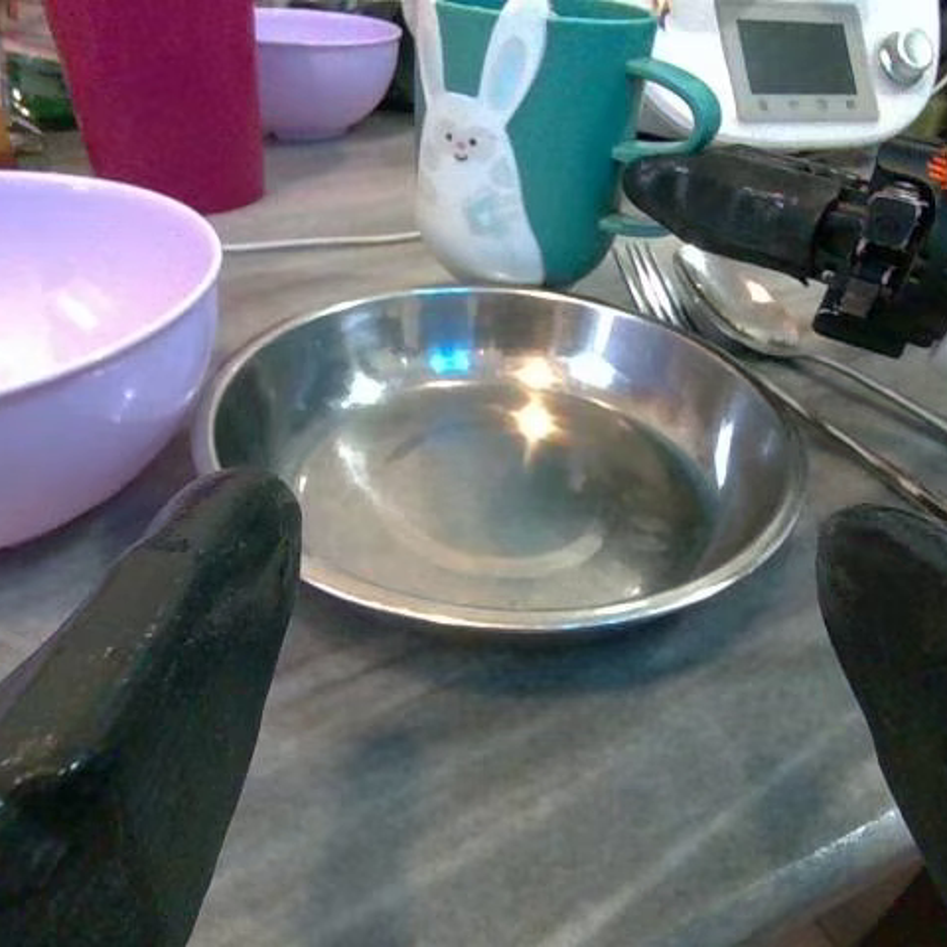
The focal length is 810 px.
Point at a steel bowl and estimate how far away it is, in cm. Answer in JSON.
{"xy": [519, 462], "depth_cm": 24.0}
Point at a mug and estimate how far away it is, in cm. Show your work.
Position in the image: (531, 87)
Opposite edges: (419, 143), (707, 143)
Span in the image = 707 − 419 = 288 px
Actual span ≈ 9.4 cm
Distance = focal length × actual span / span in the image = 810 × 9.4 / 288 = 26.4 cm
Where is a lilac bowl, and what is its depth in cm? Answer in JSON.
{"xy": [46, 310], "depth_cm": 23.9}
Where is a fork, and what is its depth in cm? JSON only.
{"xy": [654, 294], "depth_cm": 34.2}
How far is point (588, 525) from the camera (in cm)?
22.2
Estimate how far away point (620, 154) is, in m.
0.262
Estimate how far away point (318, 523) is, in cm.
20.6
